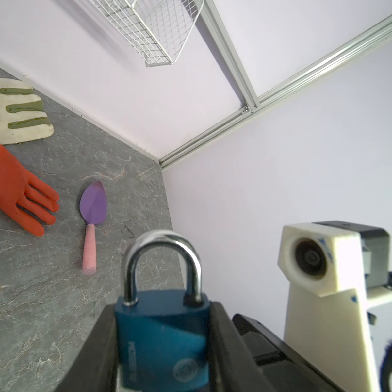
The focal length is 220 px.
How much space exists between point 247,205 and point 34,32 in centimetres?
68.8

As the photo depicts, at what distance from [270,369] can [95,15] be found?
0.577 meters

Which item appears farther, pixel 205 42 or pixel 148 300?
pixel 205 42

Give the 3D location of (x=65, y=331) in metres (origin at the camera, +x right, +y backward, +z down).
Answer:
(-0.218, -0.338, 0.212)

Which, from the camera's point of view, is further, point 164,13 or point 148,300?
point 164,13

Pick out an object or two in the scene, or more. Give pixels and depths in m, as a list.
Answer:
- blue padlock (163,339): 0.080 m
- purple trowel (93,206): 0.474 m

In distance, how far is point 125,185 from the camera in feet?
2.046

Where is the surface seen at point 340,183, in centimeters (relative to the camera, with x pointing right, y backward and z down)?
(36.9, -65.2, -3.0)

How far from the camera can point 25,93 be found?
1.342 feet

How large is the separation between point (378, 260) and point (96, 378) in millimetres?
142

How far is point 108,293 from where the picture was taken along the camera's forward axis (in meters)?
0.439

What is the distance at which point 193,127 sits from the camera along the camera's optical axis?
2.652 feet

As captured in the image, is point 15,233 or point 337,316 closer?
point 337,316

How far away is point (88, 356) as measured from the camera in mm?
62

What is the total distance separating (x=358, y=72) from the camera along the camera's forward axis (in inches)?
27.18

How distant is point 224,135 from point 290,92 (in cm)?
22.9

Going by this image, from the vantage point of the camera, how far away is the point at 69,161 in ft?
1.524

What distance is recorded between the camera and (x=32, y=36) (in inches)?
15.70
